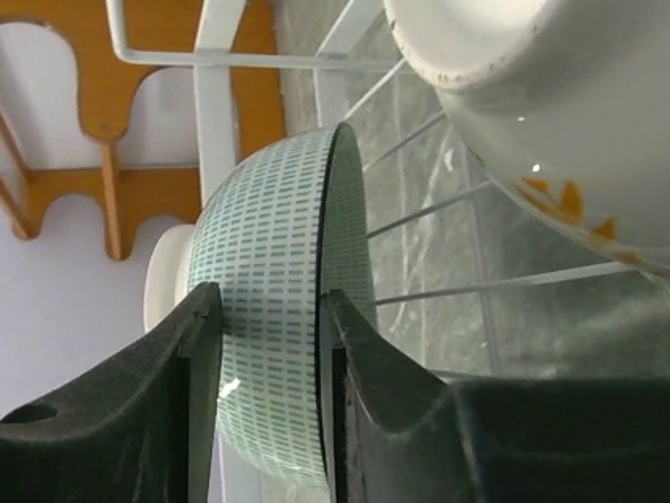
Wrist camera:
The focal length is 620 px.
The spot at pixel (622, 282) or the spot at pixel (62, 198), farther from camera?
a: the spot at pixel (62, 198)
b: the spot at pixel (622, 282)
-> a
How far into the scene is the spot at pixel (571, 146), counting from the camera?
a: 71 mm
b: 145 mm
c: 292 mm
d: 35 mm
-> a
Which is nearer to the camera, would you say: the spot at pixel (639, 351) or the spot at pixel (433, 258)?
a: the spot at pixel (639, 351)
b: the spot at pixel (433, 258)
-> a
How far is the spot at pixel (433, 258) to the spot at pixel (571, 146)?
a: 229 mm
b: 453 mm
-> a
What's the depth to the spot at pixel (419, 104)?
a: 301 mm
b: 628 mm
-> a
